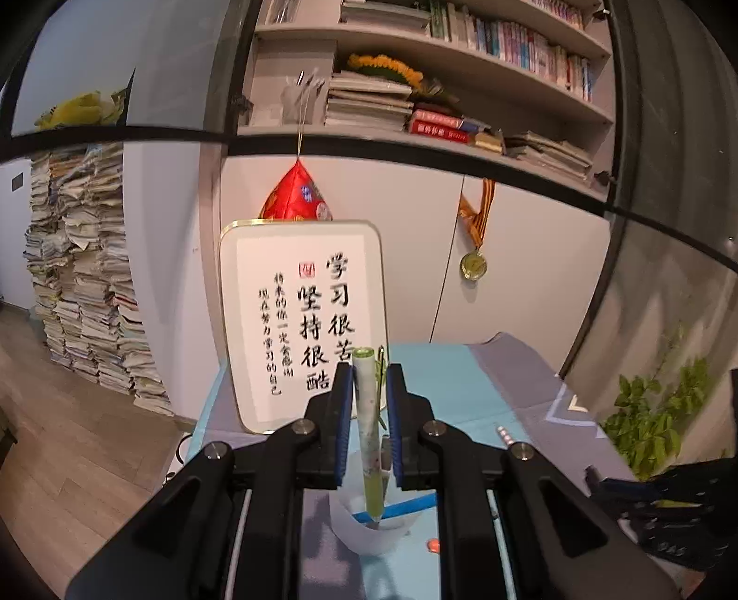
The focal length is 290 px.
Check whether the distance from the camera to the spot at pixel (441, 461) is below 3.1cm.

No

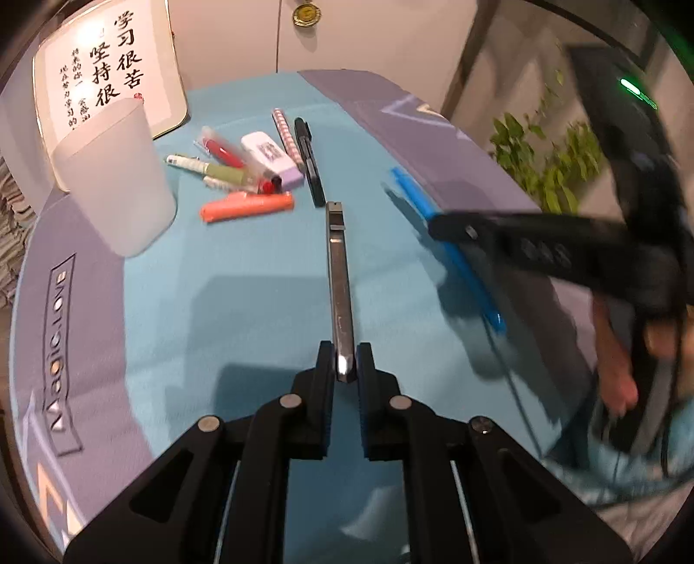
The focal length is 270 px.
Check whether the distance from the camera to the spot at pixel (147, 215) is below 7cm.

No

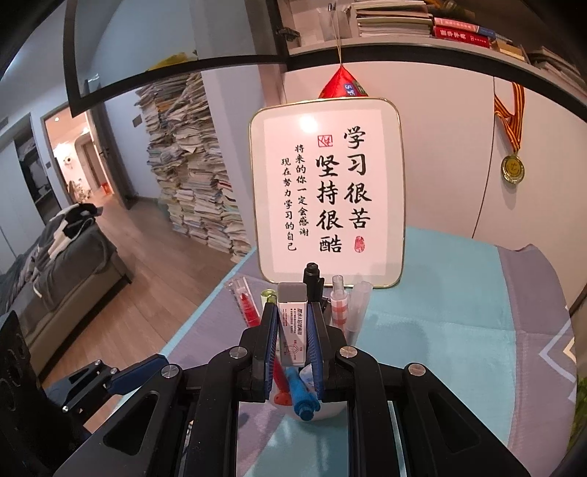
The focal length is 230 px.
Check whether the distance from the camera to the spot at pixel (427, 273) is below 12cm.

No

